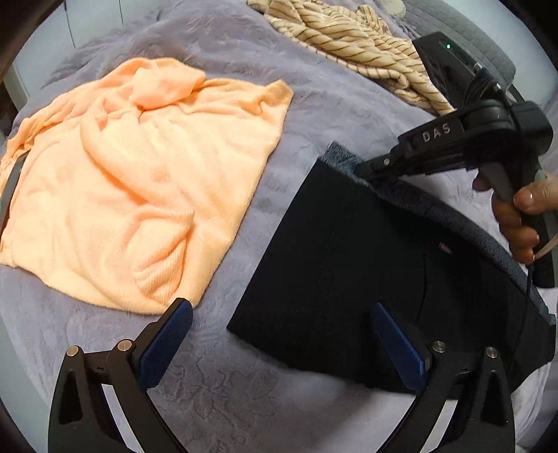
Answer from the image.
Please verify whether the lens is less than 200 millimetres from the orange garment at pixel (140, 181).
yes
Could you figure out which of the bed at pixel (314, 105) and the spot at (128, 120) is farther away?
the bed at pixel (314, 105)
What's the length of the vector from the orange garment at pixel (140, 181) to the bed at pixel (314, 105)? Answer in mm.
~184 millimetres
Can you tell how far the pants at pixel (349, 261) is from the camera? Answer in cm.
~12.5 centimetres
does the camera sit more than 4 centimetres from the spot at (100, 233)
yes
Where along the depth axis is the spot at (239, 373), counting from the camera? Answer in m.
~0.096 metres
